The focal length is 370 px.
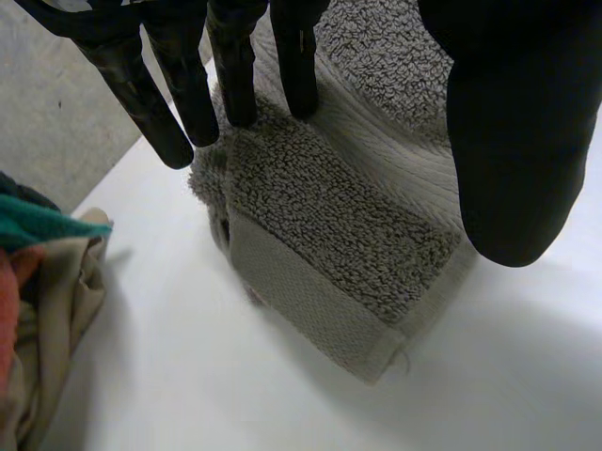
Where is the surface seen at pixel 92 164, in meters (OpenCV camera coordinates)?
(-0.303, -0.092, 0.531)

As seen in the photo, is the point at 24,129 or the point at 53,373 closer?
the point at 53,373

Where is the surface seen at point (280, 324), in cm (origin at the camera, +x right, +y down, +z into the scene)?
(-1.0, 4.6, 17.8)

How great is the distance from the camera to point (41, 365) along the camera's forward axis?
235mm

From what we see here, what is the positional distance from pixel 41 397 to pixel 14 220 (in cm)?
11.1

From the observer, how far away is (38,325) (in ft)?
0.825

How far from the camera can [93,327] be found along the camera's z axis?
0.260 meters

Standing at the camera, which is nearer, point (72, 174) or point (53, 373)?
point (53, 373)

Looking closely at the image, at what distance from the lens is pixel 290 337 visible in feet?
0.561

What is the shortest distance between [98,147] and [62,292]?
1.090 feet

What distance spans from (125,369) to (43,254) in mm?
147

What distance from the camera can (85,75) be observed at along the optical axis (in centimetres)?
49.6

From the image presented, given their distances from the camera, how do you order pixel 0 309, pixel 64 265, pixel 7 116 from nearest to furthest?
pixel 0 309
pixel 64 265
pixel 7 116

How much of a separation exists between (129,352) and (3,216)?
0.353 feet

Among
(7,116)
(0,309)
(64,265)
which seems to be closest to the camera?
(0,309)

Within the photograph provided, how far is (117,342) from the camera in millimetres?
235

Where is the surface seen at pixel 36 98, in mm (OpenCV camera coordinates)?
(-343, -169, 472)

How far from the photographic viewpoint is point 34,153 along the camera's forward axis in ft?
1.593

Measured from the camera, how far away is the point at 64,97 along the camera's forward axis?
48.9cm

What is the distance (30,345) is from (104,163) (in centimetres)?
36.3

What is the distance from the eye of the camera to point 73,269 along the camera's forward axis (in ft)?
0.934

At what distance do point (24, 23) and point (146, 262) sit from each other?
38.2cm

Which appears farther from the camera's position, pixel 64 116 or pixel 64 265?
pixel 64 116
